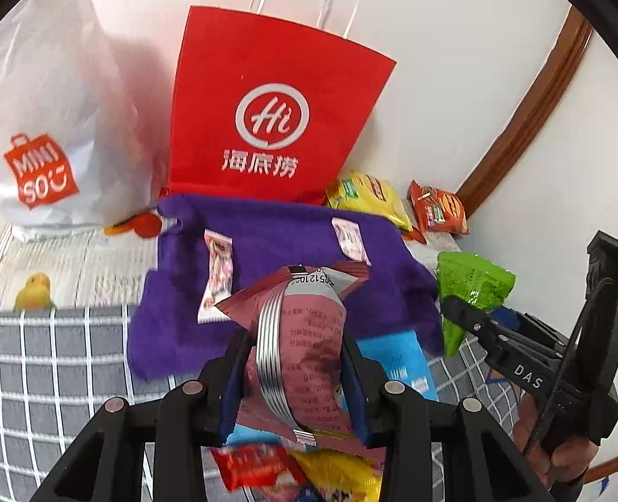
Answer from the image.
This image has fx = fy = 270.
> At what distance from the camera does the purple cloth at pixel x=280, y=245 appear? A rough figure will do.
36 cm
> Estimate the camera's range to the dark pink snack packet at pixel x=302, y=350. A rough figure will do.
9 cm
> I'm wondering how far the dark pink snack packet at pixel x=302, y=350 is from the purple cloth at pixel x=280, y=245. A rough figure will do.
27 cm
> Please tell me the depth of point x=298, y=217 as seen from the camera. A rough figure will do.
38 cm
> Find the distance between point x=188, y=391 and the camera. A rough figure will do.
7 cm
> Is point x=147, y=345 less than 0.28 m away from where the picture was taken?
Yes
